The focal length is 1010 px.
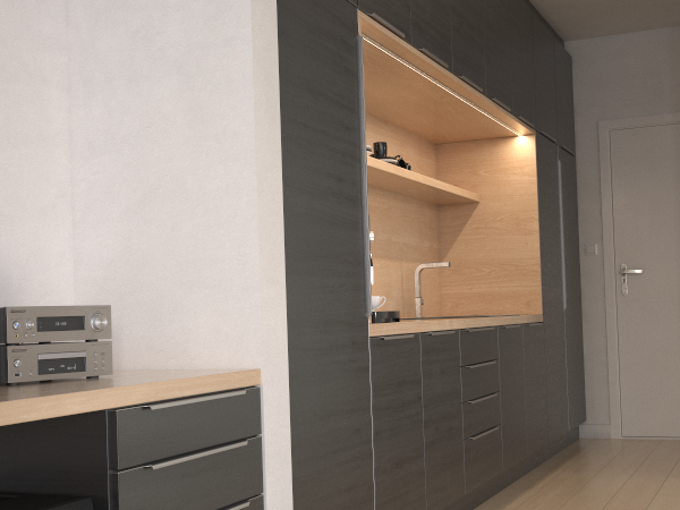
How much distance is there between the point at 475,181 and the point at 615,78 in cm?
159

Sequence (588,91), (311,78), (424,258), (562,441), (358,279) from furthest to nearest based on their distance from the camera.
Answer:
1. (588,91)
2. (562,441)
3. (424,258)
4. (358,279)
5. (311,78)

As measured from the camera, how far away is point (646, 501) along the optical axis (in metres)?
4.48

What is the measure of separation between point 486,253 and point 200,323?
337 centimetres

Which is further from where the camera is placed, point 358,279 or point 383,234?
point 383,234

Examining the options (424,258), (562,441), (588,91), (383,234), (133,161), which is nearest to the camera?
(133,161)

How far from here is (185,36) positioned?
2.74 meters

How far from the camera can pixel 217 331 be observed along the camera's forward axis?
105 inches

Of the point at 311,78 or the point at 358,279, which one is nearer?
the point at 311,78

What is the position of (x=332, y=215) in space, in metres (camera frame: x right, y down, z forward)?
(-0.02, -0.12, 3.08)

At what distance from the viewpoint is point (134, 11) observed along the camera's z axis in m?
2.82

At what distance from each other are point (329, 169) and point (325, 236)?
0.21 meters

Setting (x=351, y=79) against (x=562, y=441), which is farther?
(x=562, y=441)

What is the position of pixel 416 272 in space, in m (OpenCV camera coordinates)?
(0.40, 0.09, 5.28)

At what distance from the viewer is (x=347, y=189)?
3.20m

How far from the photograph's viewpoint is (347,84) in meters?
3.25

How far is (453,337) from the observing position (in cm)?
414

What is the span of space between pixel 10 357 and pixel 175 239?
2.16 ft

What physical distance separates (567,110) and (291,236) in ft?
14.0

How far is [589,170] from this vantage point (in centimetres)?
683

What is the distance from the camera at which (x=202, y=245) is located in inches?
106

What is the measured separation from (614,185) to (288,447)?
15.1 feet

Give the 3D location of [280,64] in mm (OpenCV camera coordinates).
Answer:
(-165, -530, 2813)
